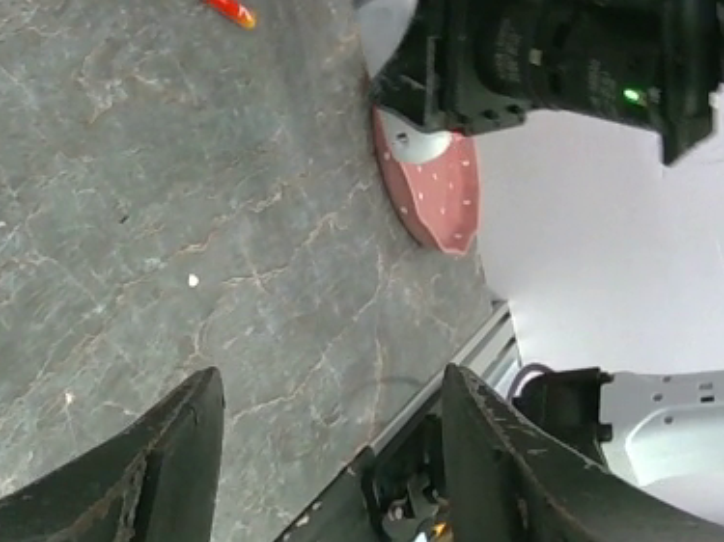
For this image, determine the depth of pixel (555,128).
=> Around 78.5 cm.
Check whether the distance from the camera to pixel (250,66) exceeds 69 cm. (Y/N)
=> N
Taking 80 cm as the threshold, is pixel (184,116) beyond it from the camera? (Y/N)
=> N
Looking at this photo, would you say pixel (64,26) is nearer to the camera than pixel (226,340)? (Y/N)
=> Y
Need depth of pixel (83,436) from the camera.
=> About 30.5 cm from the camera.
